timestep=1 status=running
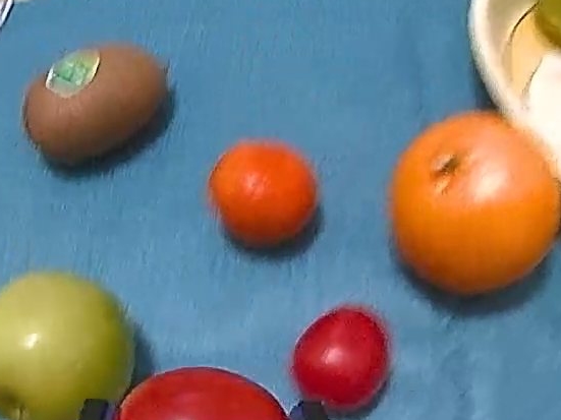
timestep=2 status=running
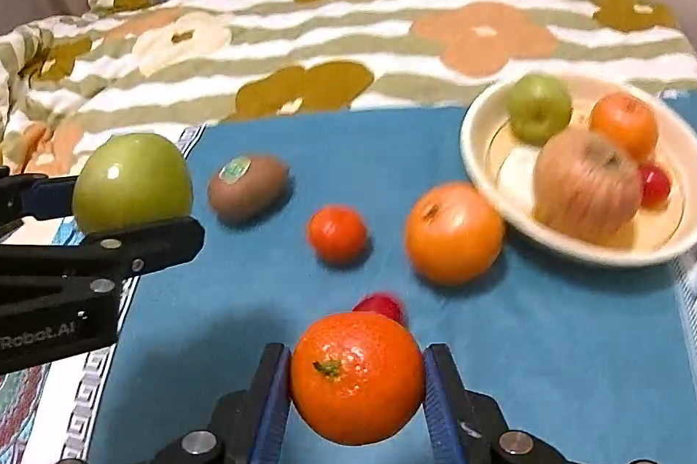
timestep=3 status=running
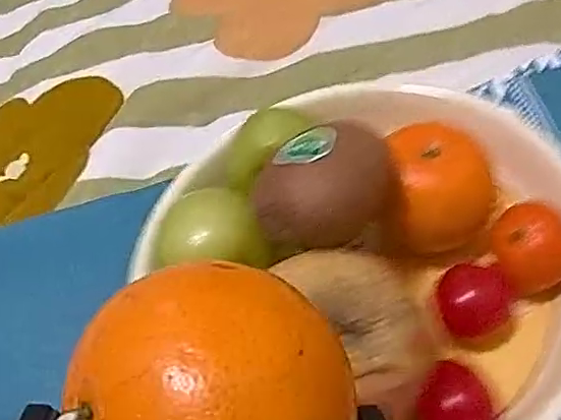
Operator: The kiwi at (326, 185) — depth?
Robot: 21.2 centimetres
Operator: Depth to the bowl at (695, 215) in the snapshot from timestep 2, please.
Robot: 24.7 centimetres
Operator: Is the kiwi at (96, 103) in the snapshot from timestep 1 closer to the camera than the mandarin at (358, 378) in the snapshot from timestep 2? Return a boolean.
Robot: False
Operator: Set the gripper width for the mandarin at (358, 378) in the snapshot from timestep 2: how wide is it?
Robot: 3.5 centimetres
